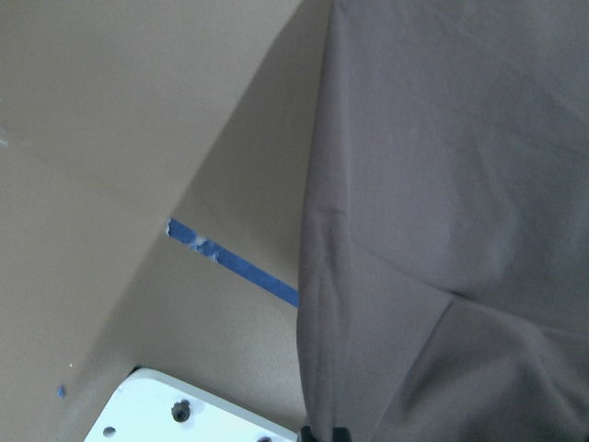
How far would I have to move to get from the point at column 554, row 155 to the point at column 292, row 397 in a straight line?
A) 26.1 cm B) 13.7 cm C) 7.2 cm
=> A
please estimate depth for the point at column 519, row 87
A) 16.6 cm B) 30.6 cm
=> B
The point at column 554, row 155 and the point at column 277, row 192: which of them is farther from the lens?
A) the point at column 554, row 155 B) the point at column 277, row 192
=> A
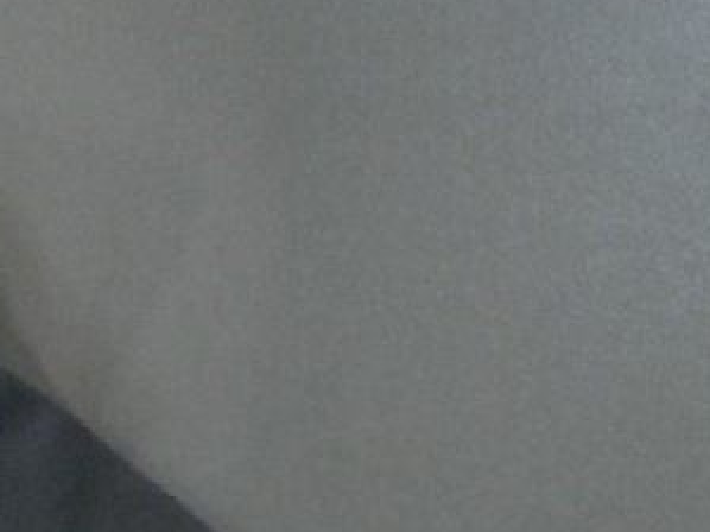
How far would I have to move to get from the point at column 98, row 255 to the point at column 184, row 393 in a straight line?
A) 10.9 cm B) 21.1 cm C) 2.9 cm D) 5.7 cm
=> C
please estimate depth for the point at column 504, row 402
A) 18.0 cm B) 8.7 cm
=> A
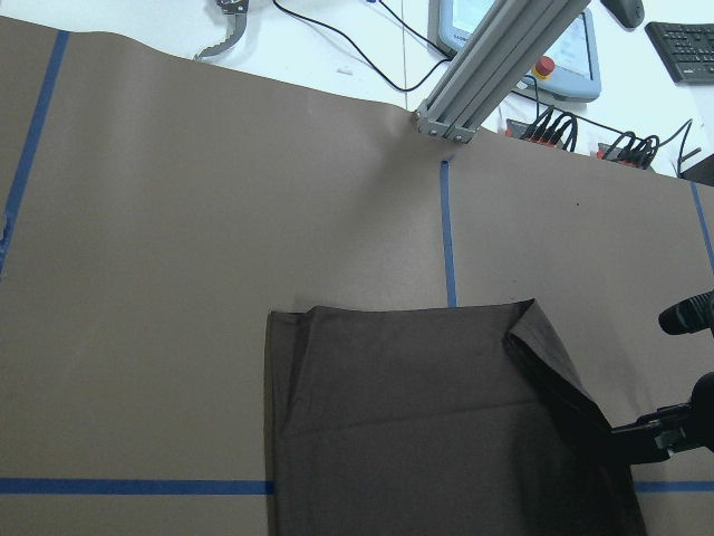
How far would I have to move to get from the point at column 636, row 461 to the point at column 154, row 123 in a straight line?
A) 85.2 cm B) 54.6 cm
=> B
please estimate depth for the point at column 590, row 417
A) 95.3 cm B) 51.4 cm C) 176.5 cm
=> B
